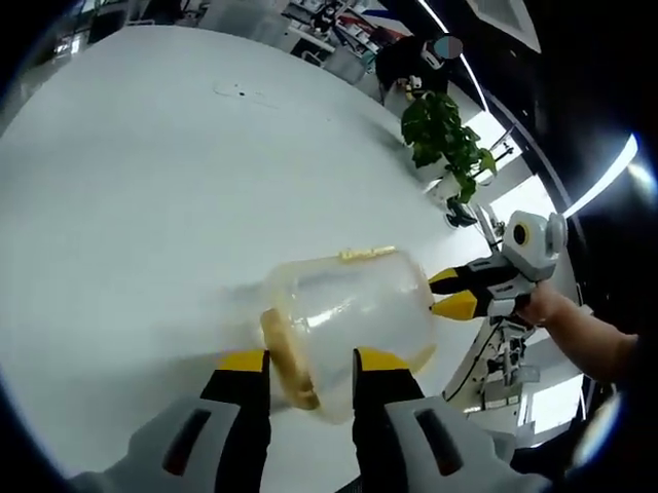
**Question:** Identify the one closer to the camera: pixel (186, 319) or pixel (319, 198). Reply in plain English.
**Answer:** pixel (186, 319)

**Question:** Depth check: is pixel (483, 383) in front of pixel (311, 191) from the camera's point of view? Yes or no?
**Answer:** No

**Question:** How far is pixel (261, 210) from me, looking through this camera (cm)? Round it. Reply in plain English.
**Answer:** I'd say 23 cm.

